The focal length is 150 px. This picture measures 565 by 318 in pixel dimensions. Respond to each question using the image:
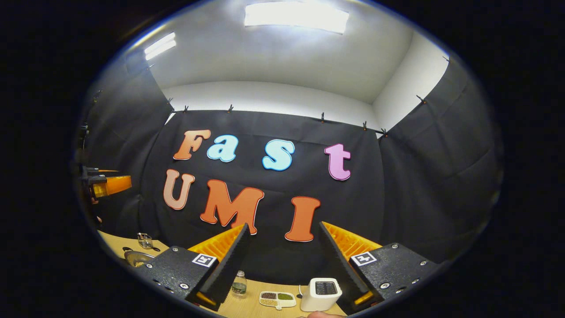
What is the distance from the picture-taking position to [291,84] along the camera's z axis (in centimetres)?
235.7

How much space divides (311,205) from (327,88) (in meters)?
2.497

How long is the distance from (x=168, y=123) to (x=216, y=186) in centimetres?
86.4

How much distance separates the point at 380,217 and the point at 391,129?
2.454 feet

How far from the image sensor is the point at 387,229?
0.591 metres

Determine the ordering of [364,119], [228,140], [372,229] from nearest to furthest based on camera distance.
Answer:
[372,229] → [228,140] → [364,119]

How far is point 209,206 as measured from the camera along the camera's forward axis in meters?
0.719

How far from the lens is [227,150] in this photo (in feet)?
2.997

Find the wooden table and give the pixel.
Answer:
[265,309]

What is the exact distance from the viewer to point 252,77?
2.212 m

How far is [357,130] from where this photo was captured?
1.004 m

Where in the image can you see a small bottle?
(239, 285)

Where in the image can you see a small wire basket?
(144, 240)

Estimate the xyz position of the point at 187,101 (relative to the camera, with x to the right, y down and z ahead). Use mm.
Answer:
(-1761, -1251, 1901)

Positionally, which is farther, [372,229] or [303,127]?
[303,127]

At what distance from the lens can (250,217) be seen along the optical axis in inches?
28.62

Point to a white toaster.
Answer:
[322,293]

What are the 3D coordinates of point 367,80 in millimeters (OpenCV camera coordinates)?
(1423, -1589, 1697)

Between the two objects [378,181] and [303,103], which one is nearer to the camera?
[378,181]

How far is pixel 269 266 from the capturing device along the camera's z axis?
0.599 metres

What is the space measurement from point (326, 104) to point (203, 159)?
222.2 centimetres
